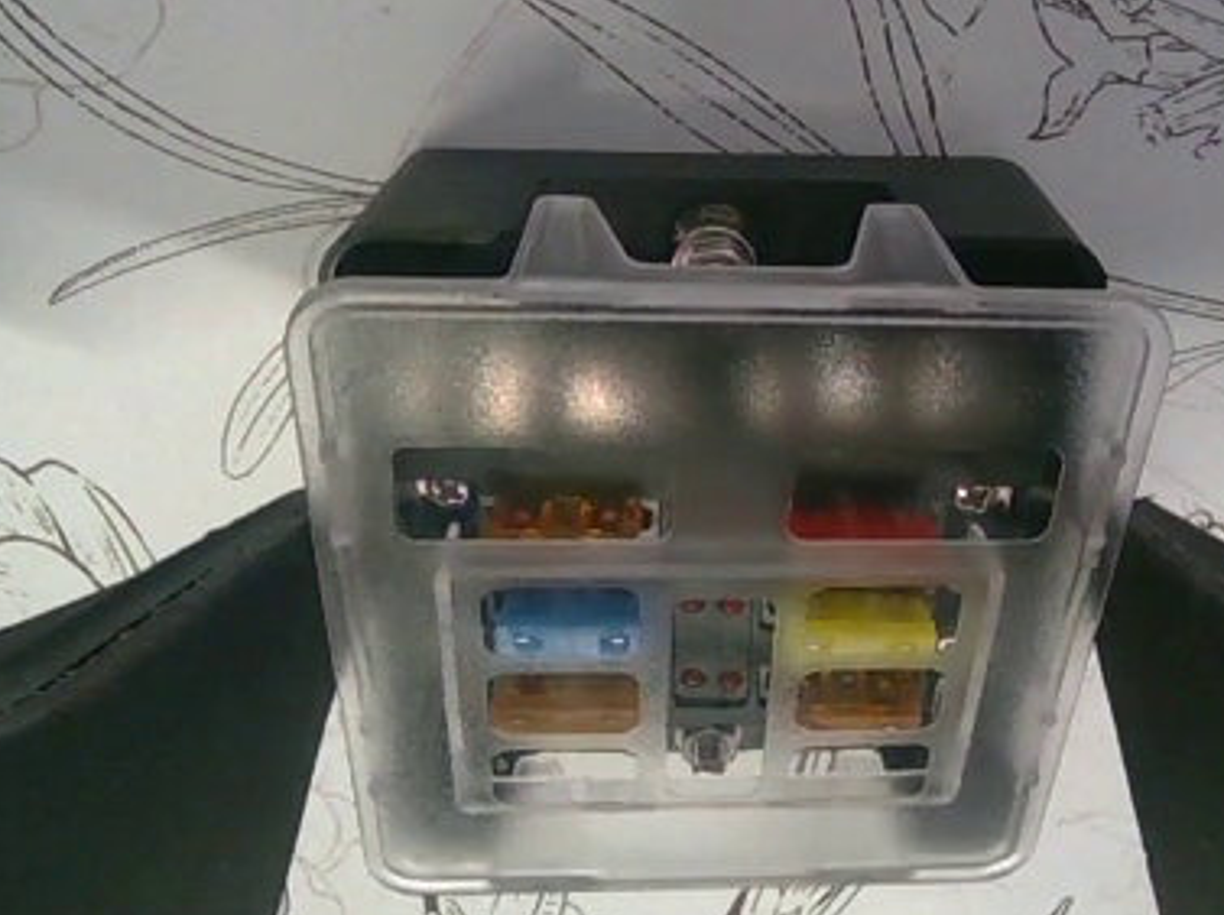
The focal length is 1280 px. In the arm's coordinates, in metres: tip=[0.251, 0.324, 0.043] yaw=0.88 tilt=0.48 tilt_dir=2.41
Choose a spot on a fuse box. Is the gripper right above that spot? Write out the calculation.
Fuse box: pixel (722, 556)
Going straight down, the gripper lands at: (689, 521)
Offset right in the picture ≈ 0.003 m
Offset up in the picture ≈ 0.003 m
Picture right, in the arm's axes = (cos(yaw), sin(yaw)) = (cos(0.88), sin(0.88)) = (0.637, 0.771)
Picture up, in the arm's axes = (-sin(yaw), cos(yaw)) = (-0.771, 0.637)
Move = offset right × picture right + offset up × picture up = 0.003 × (0.637, 0.771) + 0.003 × (-0.771, 0.637) = (0.000, 0.004) m
Target = tip + move = (0.251, 0.324) + (0.000, 0.004) = (0.251, 0.328) m
Length of the move = √(0.000² + 0.004²) = 0.004 m
Lined up (within 0.02 m)? 0.004 < 0.02, so yes
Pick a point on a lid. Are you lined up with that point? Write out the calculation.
Lid: pixel (722, 783)
Going straight down, the gripper lands at: (689, 521)
Offset right in the picture ≈ 0.003 m
Offset up in the picture ≈ -0.032 m
Picture right, in the arm's axes = (cos(yaw), sin(yaw)) = (cos(0.88), sin(0.88)) = (0.637, 0.771)
Picture up, in the arm's axes = (-sin(yaw), cos(yaw)) = (-0.771, 0.637)
Move = offset right × picture right + offset up × picture up = 0.003 × (0.637, 0.771) + (-0.032) × (-0.771, 0.637) = (0.027, -0.018) m
Target = tip + move = (0.251, 0.324) + (0.027, -0.018) = (0.278, 0.306) m
Length of the move = √(0.027² + (-0.018)²) = 0.032 m
Lined up (within 0.02 m)? 0.032 ≥ 0.02, so no
